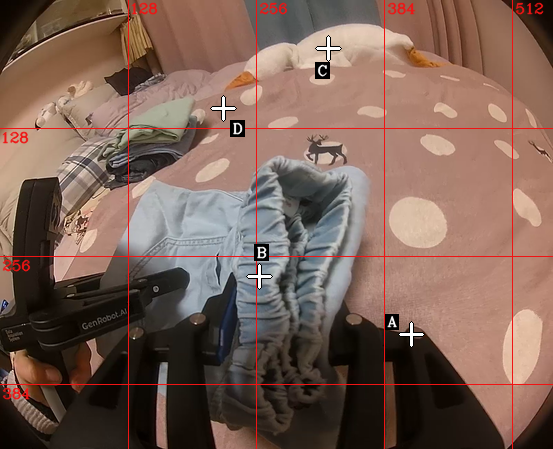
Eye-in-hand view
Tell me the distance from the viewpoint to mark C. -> The camera is separated from mark C by 51.0 cm.
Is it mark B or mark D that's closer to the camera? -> Of the two, mark B and mark D, the one nearest the camera is mark B.
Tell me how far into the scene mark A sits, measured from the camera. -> Relative to the camera, mark A sits at a depth of 6.5 cm.
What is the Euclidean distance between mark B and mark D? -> Taking depth into account, mark B and mark D are 57.7 cm apart.
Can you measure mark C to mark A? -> Mark C and mark A sit about 78.8 cm from each other.
